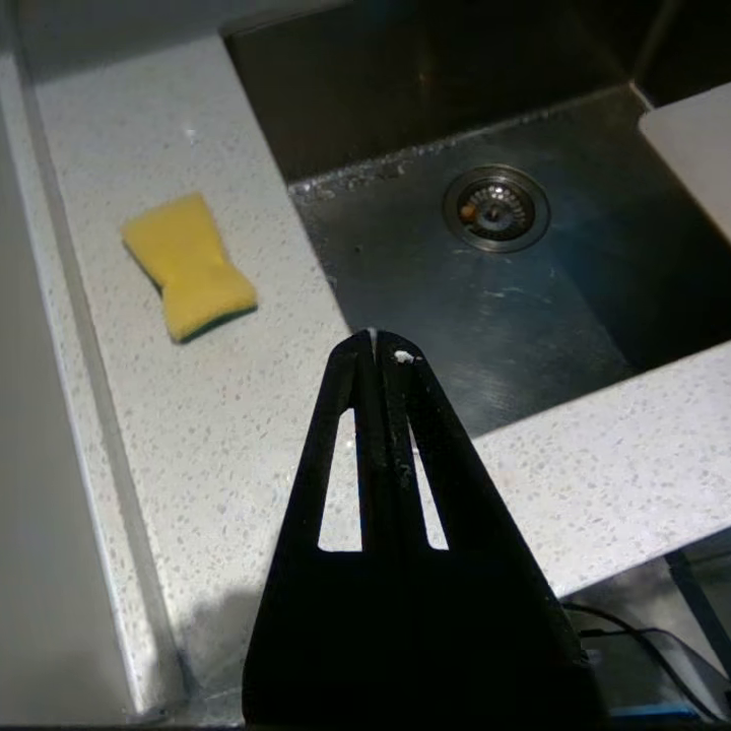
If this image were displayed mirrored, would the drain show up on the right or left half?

left

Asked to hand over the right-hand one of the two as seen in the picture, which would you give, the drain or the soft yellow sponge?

the drain

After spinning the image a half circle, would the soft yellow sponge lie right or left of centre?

right

